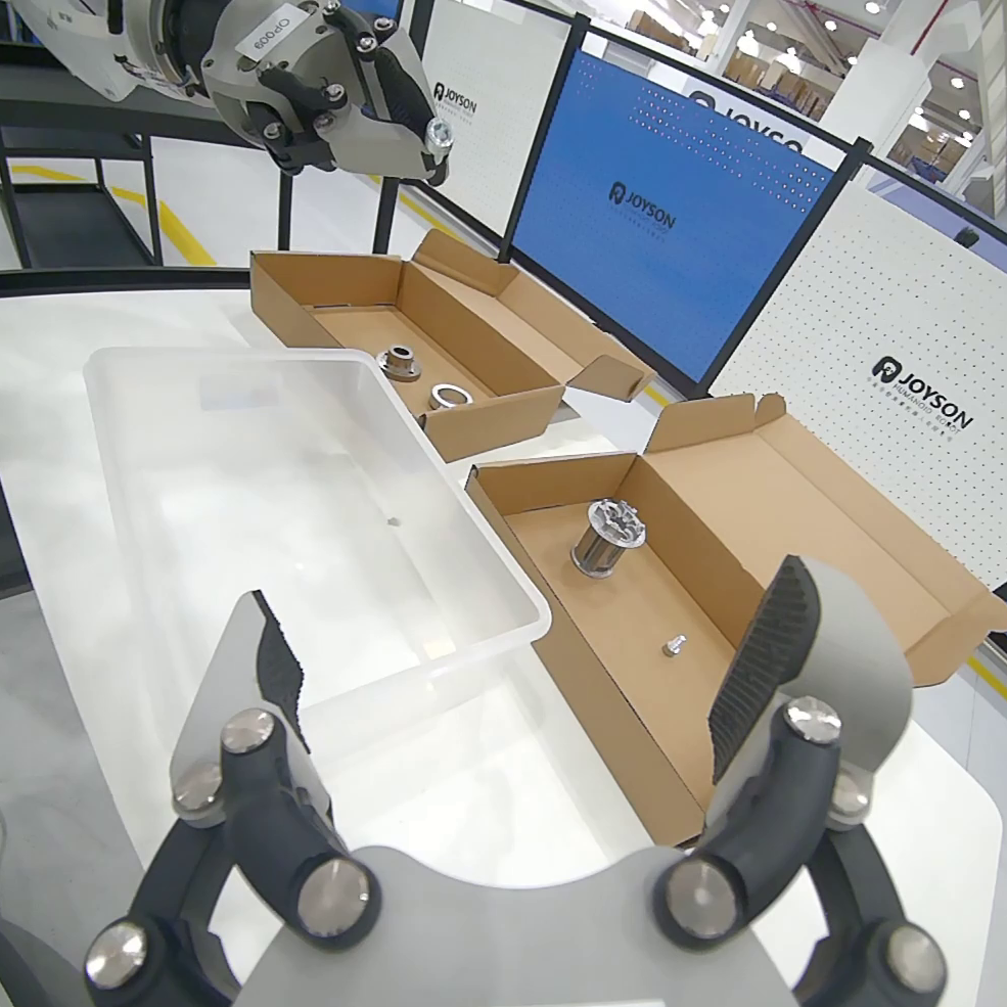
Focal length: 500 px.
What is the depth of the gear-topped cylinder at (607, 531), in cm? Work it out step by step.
True size ≈ 7.4 cm
Endpoints: (574, 563), (633, 508)
Size in pixels = √((633 − 574)² + (563 − 508)²) = 81 px
Distance = focal length × true size ÷ size in pixels = 500 × 7.4 ÷ 81 = 45.7 cm
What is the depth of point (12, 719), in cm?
72.7
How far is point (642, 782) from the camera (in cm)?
31.3
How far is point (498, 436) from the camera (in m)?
0.551
